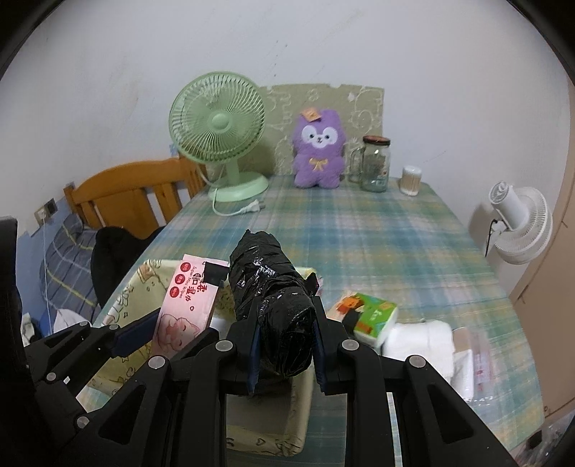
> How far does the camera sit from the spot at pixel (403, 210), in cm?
45.7cm.
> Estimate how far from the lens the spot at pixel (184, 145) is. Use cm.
41.0cm.
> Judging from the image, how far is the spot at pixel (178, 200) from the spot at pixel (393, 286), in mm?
760mm.
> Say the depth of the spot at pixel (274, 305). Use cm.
9.9cm.
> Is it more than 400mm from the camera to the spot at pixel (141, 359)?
No.
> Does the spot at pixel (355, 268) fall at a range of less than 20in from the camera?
Yes.
